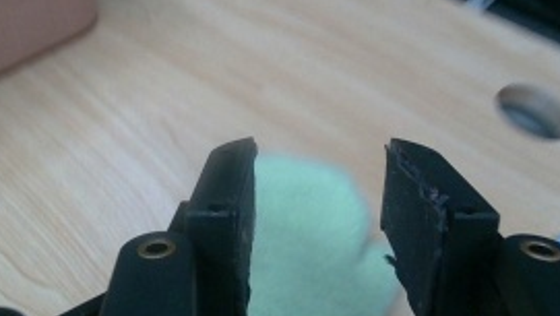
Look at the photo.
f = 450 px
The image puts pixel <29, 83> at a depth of 24.8 centimeters.
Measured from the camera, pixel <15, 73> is 25.2 centimeters away.
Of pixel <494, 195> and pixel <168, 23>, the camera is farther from pixel <168, 23>.
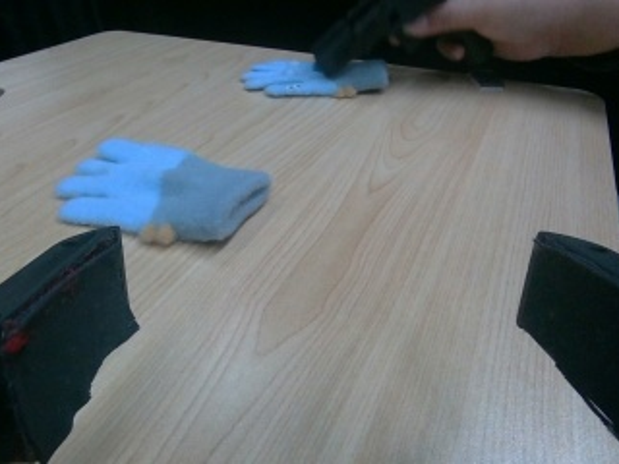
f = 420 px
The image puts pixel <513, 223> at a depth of 23.1 centimeters.
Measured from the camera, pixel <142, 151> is 26.0 centimeters away.
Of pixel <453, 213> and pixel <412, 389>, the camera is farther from pixel <453, 213>.
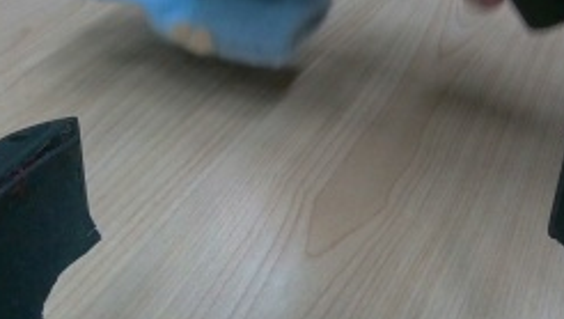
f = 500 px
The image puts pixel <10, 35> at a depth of 28.3 centimeters.
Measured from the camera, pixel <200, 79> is 23.6 centimeters away.
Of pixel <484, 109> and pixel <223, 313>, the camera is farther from pixel <484, 109>.
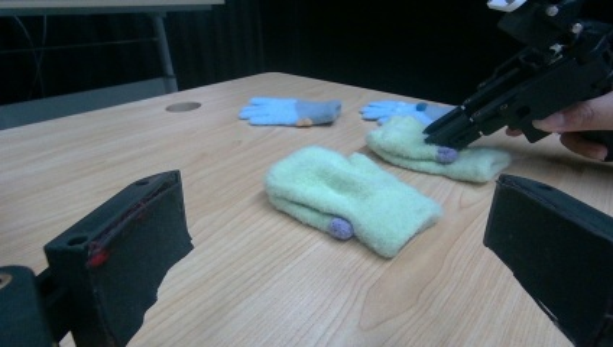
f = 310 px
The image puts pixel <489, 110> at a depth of 24.3 centimeters.
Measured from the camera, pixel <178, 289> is 16.6 centimeters away.
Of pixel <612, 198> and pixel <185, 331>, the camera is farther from pixel <612, 198>.
